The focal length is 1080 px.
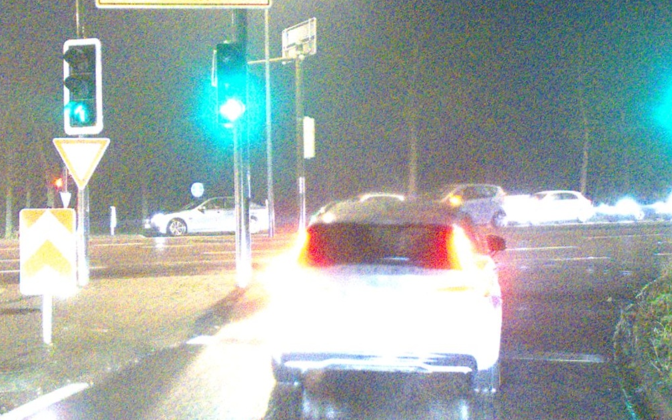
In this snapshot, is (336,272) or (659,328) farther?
(659,328)

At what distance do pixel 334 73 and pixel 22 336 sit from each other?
54980mm

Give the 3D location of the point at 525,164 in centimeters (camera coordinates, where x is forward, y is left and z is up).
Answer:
(6689, -1174, 268)

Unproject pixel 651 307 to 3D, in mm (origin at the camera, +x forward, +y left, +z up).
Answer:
(13014, -3804, -1118)

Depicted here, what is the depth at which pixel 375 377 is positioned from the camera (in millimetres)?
7688

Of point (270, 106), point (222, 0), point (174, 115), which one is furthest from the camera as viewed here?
point (174, 115)

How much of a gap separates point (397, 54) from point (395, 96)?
2.55 metres

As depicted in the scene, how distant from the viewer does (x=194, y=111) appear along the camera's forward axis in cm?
6170

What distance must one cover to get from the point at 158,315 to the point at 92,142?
14.4ft

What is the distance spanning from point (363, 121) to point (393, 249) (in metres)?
45.2

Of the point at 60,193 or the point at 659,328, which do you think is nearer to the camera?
the point at 659,328

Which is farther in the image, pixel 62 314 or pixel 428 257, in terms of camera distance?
pixel 62 314

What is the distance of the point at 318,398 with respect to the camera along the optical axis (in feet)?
26.2

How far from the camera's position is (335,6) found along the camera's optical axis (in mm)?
15626

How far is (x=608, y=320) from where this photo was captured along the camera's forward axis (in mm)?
12746

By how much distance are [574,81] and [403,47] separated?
11.1 metres

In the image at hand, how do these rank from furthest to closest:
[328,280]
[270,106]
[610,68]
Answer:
[610,68]
[270,106]
[328,280]

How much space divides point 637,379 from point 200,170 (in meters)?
43.2

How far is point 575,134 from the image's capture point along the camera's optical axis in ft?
183

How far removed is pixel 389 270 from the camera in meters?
7.64

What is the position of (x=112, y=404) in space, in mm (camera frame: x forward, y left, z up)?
(7866, 1639, -1353)

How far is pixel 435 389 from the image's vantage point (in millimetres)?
8215

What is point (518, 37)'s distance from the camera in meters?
67.1
